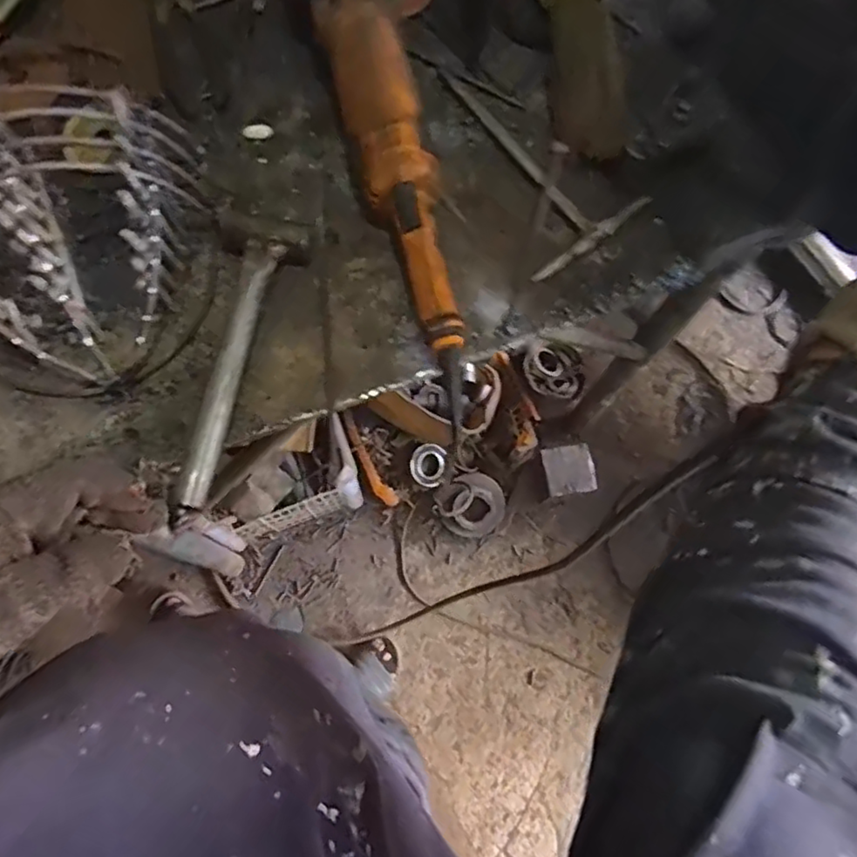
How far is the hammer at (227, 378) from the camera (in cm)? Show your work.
Edges: (253, 217), (199, 512)
Physical size across the view ≈ 23.3 cm
Size in the image = √((253 − 199)² + (512 − 217)²) = 300 px
Focal length ≈ 630 px
Depth = focal length × physical size ÷ size in the image = 630 × 23.3 ÷ 300 = 48.9 cm
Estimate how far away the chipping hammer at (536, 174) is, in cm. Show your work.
Edges: (438, 70), (650, 203)
Physical size across the view ≈ 21.3 cm
Size in the image = √((650 − 438)² + (203 − 70)²) = 250 px
Depth = focal length × physical size ÷ size in the image = 630 × 21.3 ÷ 250 = 53.7 cm
